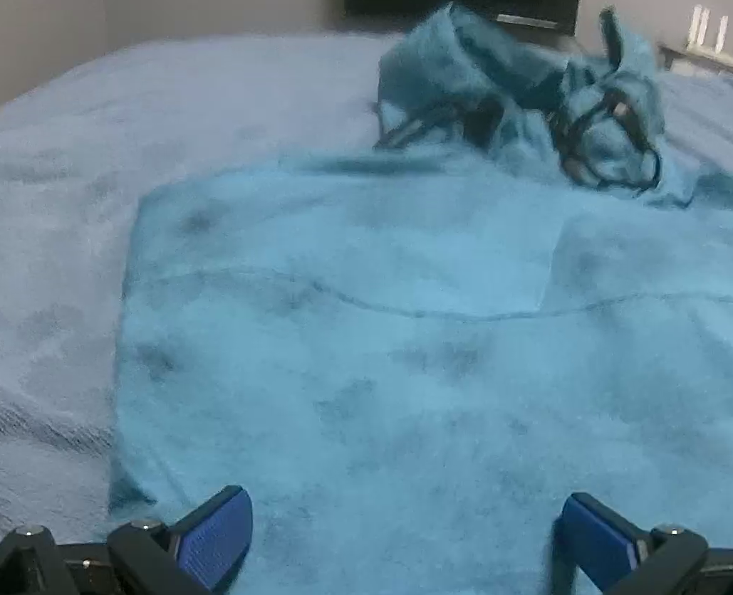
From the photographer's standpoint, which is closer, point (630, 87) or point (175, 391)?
point (175, 391)

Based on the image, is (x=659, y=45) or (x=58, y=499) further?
(x=659, y=45)

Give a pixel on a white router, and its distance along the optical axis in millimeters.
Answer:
(721, 53), 1701 millimeters

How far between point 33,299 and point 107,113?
16.81 inches

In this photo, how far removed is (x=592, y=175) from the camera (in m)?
0.424

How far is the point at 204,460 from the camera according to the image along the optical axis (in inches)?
7.29

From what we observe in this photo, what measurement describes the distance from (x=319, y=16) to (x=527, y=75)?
6.161 feet

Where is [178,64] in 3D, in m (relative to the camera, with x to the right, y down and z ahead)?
(-0.325, -0.413, 0.840)

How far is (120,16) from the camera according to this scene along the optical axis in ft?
6.982

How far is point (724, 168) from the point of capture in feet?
1.724

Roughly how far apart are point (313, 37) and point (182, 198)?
84.8 centimetres

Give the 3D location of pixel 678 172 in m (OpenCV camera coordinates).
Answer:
(0.294, -0.131, 0.450)

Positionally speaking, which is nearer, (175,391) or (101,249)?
(175,391)

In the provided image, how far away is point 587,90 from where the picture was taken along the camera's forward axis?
443 mm

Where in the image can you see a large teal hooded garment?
(463, 351)

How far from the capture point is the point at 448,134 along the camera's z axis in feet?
1.495

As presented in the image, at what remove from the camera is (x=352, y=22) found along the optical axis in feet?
6.687

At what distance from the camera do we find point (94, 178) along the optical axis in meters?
0.418
